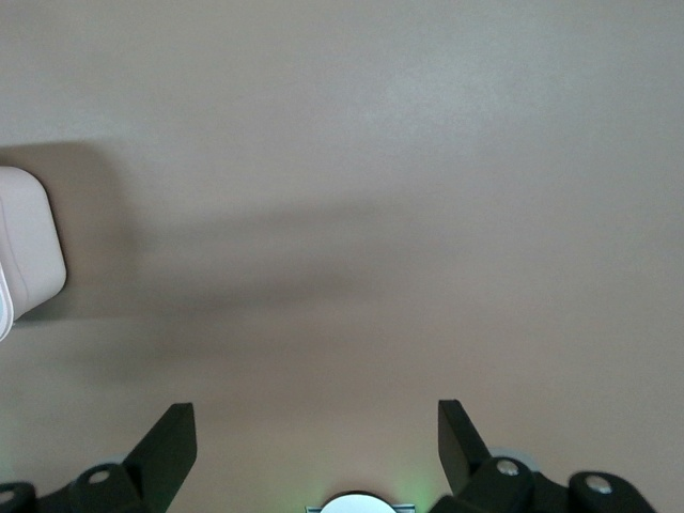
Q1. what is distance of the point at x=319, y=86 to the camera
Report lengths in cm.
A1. Looks like 53.2 centimetres.

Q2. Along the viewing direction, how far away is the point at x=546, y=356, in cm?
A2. The depth is 60.8 centimetres.

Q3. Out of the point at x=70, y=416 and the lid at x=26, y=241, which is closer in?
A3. That would be the lid at x=26, y=241.

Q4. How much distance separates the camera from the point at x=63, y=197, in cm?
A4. I'd estimate 59.5 centimetres.

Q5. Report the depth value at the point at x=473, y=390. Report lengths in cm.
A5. 63.2 centimetres from the camera.

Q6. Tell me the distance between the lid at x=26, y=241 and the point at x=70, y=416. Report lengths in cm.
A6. About 34.4 centimetres apart.

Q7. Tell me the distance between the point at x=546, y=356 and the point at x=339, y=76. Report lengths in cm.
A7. roughly 49.3 centimetres

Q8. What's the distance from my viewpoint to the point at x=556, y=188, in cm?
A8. About 54.5 centimetres.

